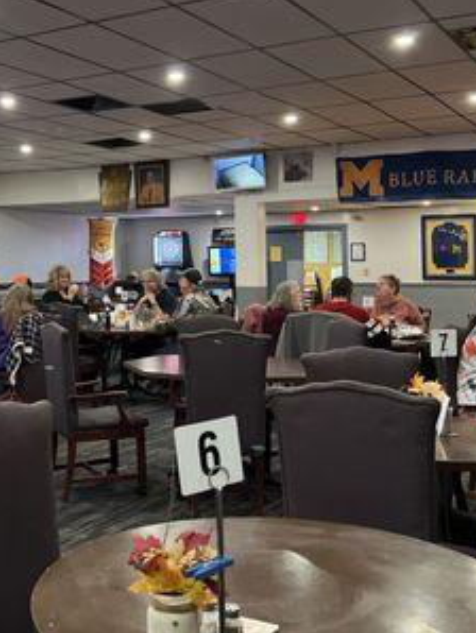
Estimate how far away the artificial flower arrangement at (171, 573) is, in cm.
140.9
